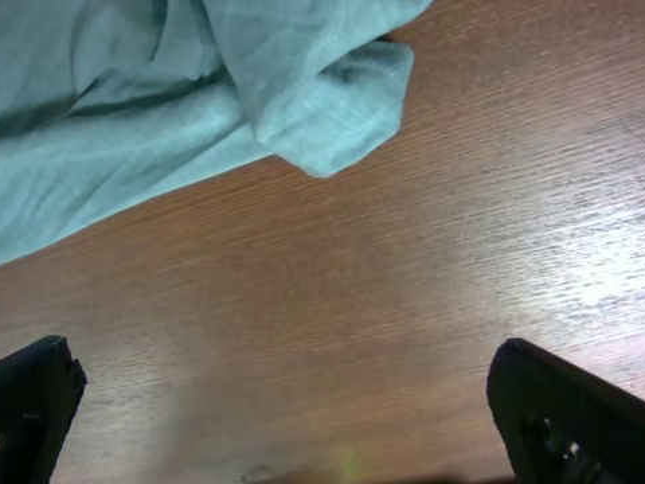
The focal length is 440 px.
[request] For the tool to point directly at the cloth located at column 51, row 108, does it move up or down in the camera picture? Reply in plain English.
[reply] Move up in the image.
[request] am i left of the cloth located at column 51, row 108
Return a boolean.
[reply] false
[request] Along the approach direction, how far is the cloth located at column 51, row 108 past the fingertips? No need to be exact. Reply in plain English.
[reply] 16 cm.
